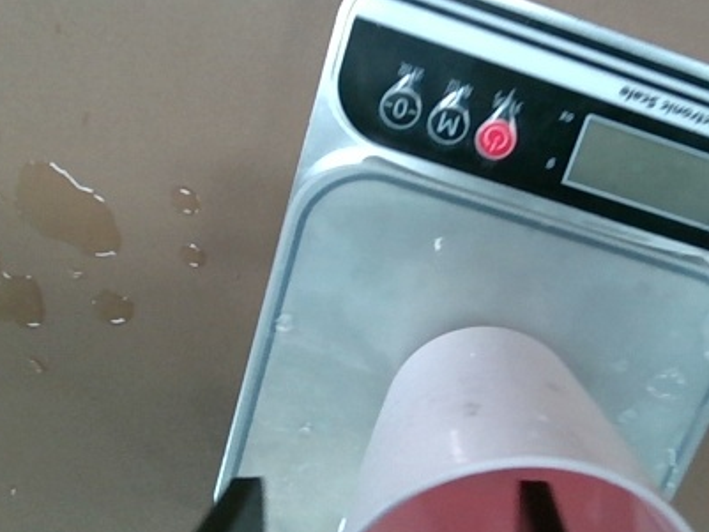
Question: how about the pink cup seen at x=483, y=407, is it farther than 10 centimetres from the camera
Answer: yep

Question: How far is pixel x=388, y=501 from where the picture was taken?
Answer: approx. 13.7 centimetres

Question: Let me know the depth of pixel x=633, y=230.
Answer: approx. 19.6 centimetres

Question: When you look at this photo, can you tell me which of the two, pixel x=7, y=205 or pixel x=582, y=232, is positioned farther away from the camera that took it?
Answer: pixel x=7, y=205

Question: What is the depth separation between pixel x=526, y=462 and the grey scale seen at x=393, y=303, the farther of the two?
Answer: approx. 7.4 centimetres

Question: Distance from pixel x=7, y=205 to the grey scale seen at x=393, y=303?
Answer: approx. 13.6 centimetres

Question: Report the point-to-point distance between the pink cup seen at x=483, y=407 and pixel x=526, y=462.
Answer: approx. 2.5 centimetres

